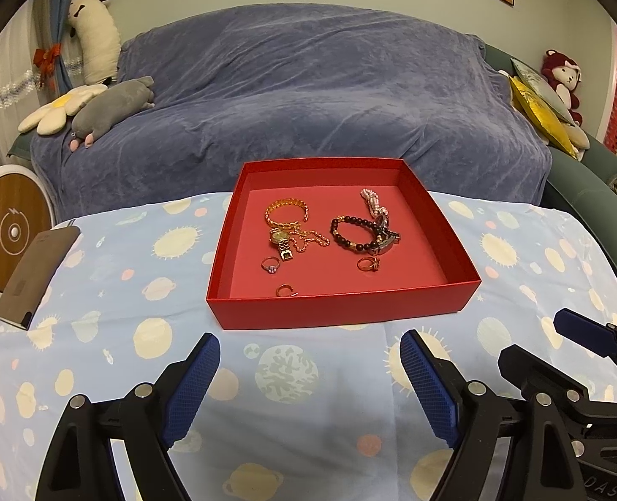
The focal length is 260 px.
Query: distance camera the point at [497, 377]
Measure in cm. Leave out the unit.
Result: 18.1
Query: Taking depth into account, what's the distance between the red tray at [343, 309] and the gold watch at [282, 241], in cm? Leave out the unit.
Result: 11.5
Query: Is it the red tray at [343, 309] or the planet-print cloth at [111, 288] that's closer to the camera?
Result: red tray
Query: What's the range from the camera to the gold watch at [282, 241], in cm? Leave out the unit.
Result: 29.0
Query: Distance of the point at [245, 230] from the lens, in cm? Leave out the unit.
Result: 32.6
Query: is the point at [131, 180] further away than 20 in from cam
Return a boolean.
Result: true
